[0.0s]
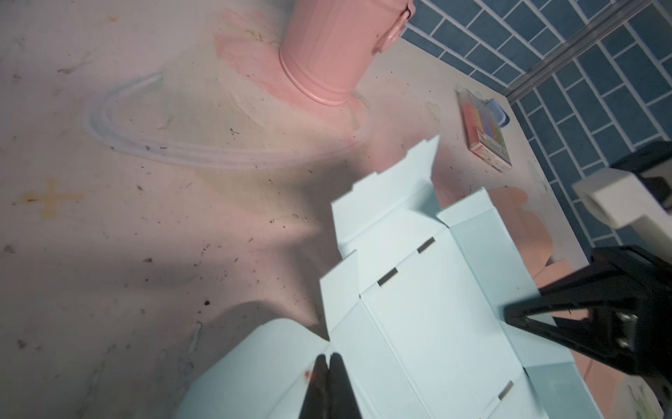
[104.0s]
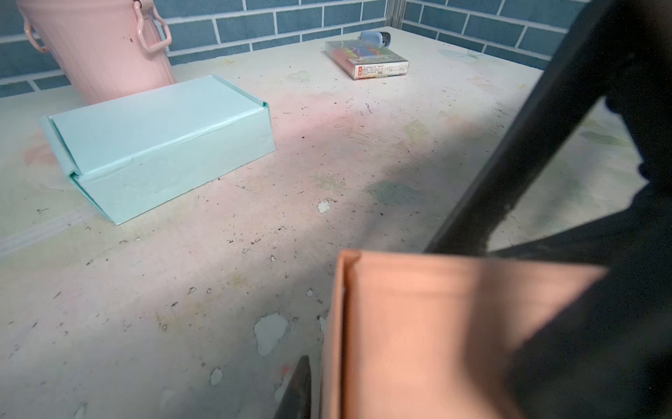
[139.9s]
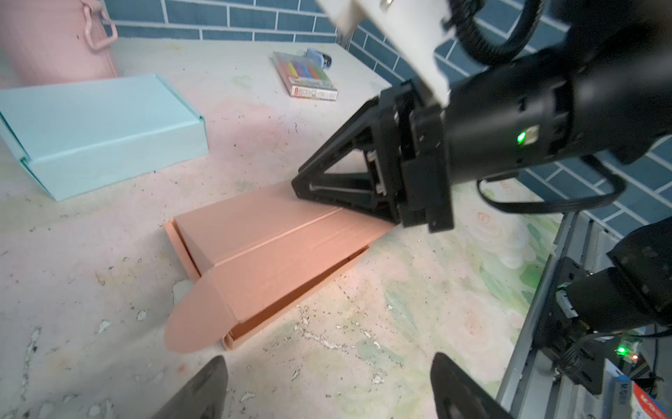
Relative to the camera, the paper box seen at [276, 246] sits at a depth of 14 cm.
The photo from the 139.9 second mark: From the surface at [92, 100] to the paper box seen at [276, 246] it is 28 cm.
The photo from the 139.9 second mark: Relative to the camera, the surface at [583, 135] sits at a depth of 11 cm.
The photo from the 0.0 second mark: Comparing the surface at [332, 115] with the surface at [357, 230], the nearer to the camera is the surface at [357, 230].
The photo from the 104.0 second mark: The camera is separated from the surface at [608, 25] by 5 cm.
